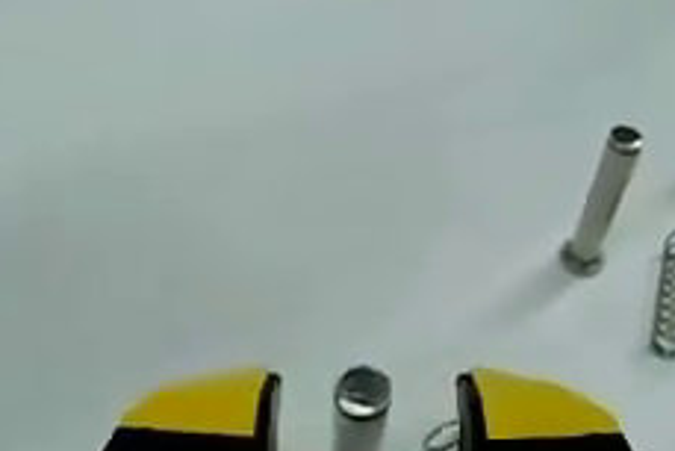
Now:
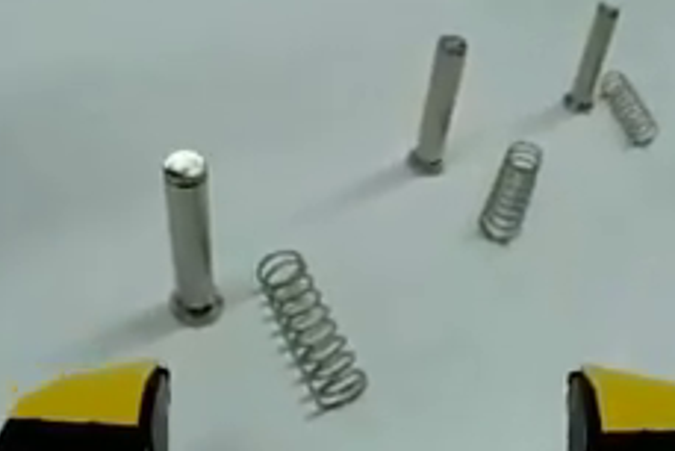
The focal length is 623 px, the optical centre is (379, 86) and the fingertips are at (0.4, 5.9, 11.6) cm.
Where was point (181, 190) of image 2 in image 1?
[355, 422]
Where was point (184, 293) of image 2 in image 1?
out of view
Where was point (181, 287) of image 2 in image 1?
out of view
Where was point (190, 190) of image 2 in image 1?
[367, 422]
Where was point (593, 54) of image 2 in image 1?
out of view
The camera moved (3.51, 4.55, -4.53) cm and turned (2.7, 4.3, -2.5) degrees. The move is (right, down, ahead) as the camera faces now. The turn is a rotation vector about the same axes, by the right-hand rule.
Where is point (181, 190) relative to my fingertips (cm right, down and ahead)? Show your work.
Same point in image 1: (355, 422)
Lens distortion: too large to triangulate
Estimated depth ≈ 15.2 cm
Right of the camera ≈ -5.1 cm
Down from the camera ≈ 2.6 cm
From the fingertips = (right, down, depth) - fingertips = (-5.1, 2.6, 15.2) - (0.4, 5.9, 11.6) = (-5.5, -3.3, 3.6) cm
Would the fingertips close on that exact spot? no
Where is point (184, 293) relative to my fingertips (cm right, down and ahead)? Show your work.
Same point in image 1: out of view, so can't triangulate
Estimated depth ≈ 17.4 cm
Right of the camera ≈ -5.9 cm
Down from the camera ≈ 6.2 cm
From the fingertips = (right, down, depth) - fingertips = (-5.9, 6.2, 17.4) - (0.4, 5.9, 11.6) = (-6.3, 0.3, 5.8) cm
Would the fingertips close on that exact spot? no
